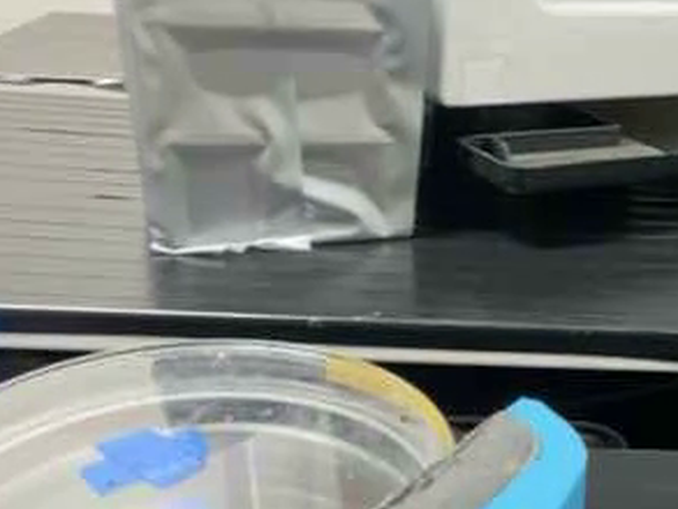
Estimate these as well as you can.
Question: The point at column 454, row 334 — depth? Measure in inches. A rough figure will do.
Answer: ~11 inches

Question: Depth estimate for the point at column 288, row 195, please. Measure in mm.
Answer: ~338 millimeters

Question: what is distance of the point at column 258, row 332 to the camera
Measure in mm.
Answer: ~297 millimeters

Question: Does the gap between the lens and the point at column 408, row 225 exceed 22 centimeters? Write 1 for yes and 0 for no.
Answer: 1

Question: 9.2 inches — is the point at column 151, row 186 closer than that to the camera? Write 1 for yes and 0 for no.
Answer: 0

